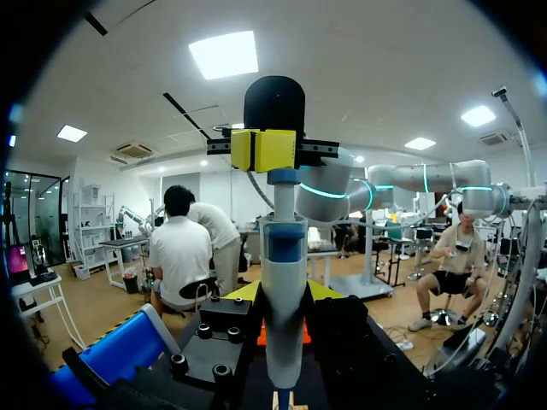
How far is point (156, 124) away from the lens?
211.4cm

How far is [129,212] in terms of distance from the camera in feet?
6.21

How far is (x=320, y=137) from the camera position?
3.49m

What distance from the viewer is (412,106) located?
179.7 centimetres

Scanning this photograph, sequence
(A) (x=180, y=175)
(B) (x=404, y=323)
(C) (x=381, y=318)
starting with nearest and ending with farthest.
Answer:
1. (B) (x=404, y=323)
2. (C) (x=381, y=318)
3. (A) (x=180, y=175)

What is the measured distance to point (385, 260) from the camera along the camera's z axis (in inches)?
136.08

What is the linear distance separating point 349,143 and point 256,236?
9.695 feet

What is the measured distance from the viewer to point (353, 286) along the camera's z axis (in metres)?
2.26

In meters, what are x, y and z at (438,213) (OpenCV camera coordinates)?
(5.766, -0.008, 4.884)

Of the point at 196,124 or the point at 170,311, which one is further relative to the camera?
the point at 196,124

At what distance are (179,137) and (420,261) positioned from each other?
198.10 inches

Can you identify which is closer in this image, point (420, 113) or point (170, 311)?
point (170, 311)

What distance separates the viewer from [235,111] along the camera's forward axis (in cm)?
229.2

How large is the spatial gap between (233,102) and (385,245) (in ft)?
11.28

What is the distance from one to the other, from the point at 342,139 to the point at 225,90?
8.750 feet

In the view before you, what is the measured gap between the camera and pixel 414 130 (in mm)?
2527

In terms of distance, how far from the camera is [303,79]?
1.65 m

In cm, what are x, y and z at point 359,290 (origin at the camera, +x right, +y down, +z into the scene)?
(102.1, 102.5, 209.3)

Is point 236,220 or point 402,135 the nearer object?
point 402,135

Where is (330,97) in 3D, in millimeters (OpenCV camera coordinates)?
(643, -1543, 2007)

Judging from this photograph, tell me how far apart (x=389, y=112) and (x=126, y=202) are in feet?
21.04

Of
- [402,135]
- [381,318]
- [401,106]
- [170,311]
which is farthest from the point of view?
[402,135]

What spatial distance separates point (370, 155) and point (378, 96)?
2.51 metres
